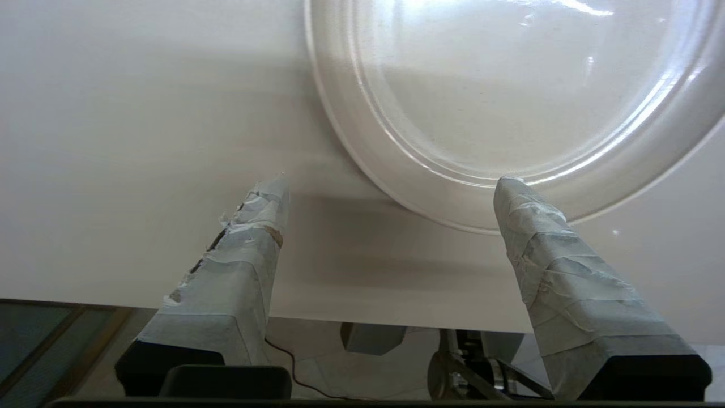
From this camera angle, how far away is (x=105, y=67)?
6.59 inches

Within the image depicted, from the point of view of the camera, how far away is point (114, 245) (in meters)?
0.207

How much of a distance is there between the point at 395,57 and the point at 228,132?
90mm

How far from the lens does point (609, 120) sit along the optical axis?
194 millimetres

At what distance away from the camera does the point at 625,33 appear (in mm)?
175

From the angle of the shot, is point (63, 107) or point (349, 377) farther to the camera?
point (349, 377)

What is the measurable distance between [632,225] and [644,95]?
0.267ft

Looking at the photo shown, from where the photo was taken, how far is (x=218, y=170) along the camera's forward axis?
7.57 inches

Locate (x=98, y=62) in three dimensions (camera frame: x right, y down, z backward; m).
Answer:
(-0.122, -0.068, -0.166)

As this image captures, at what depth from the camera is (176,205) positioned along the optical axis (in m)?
0.199

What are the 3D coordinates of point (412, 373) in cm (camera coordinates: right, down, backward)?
(20.5, 69.2, -156.4)

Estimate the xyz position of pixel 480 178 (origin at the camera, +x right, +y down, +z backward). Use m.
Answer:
(0.064, -0.018, -0.200)

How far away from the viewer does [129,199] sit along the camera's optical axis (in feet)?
0.644

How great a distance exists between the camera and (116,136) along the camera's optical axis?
18.1 centimetres

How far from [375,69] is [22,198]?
0.197 m

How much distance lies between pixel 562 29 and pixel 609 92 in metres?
0.044

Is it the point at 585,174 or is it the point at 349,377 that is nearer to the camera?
the point at 585,174

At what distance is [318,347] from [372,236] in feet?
4.514

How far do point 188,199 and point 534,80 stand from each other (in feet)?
0.623

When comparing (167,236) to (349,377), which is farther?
(349,377)

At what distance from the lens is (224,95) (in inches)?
6.93
